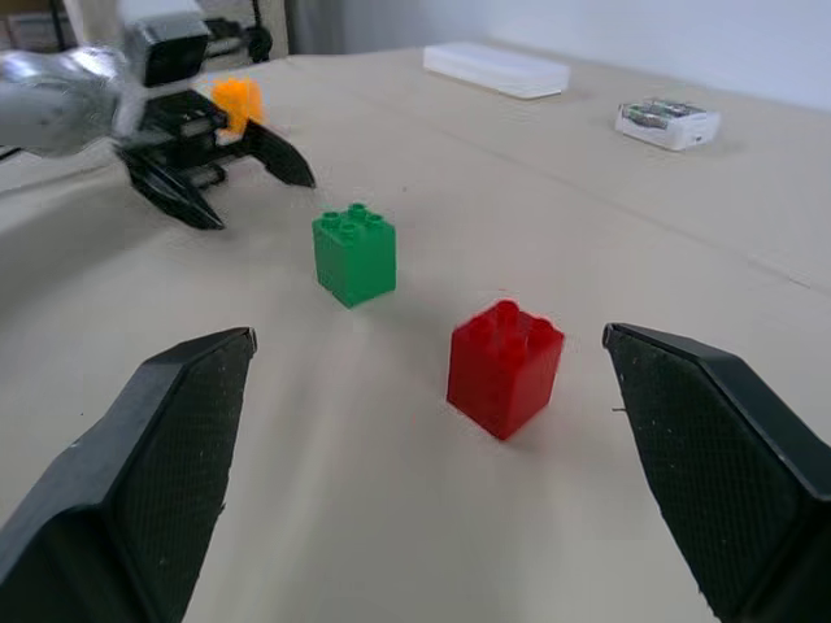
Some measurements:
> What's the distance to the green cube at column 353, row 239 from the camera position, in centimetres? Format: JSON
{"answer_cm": 24.6}
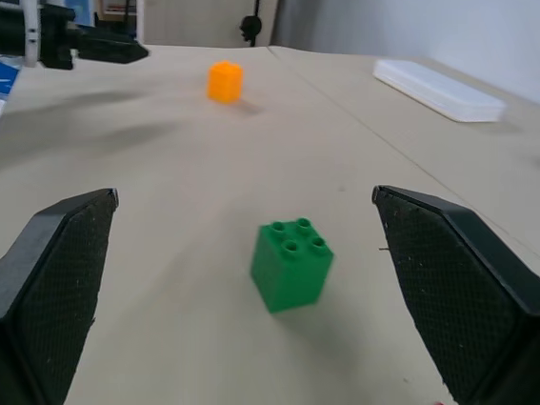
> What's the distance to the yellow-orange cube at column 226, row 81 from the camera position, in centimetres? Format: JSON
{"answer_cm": 43.9}
